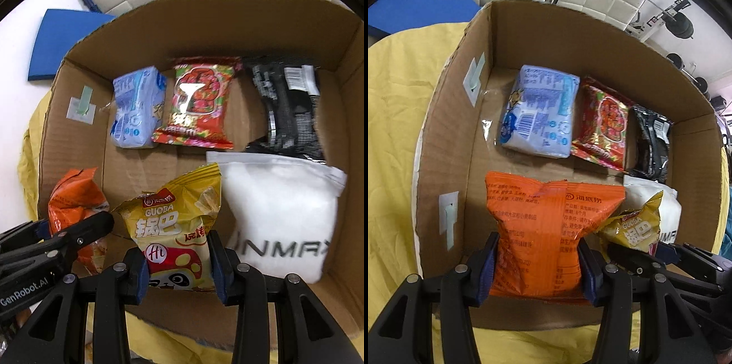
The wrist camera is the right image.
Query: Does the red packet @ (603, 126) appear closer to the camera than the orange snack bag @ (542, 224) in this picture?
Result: no
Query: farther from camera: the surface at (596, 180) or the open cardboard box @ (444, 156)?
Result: Looks like the surface at (596, 180).
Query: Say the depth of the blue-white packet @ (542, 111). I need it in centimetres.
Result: About 15.2 centimetres.
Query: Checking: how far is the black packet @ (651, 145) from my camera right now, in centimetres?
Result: Its depth is about 19.8 centimetres.
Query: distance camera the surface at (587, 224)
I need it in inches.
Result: Somewhere near 3.2 inches.
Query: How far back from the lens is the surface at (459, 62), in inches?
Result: Close to 3.2 inches.
